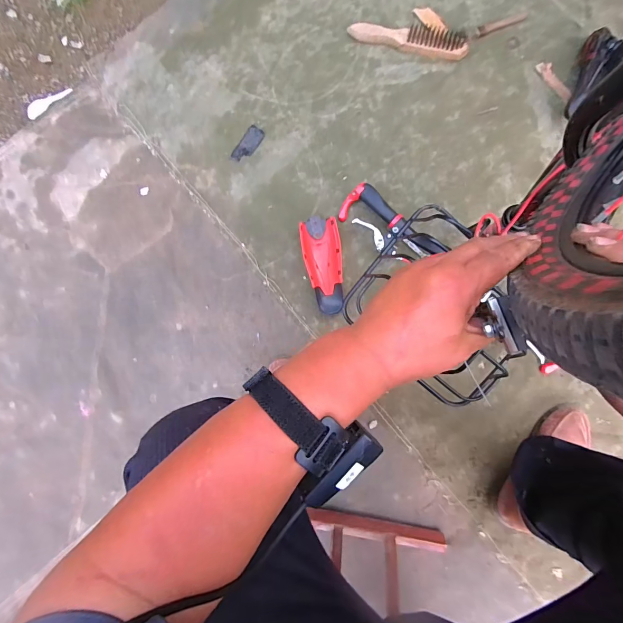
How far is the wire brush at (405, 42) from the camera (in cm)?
76.7
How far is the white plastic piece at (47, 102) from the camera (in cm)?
79.5
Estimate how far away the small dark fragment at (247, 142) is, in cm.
76.8
